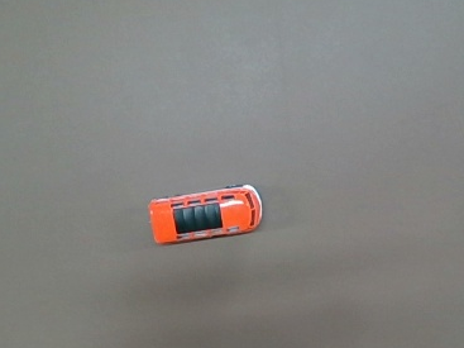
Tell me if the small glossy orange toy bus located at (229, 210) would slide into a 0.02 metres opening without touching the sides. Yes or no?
No.
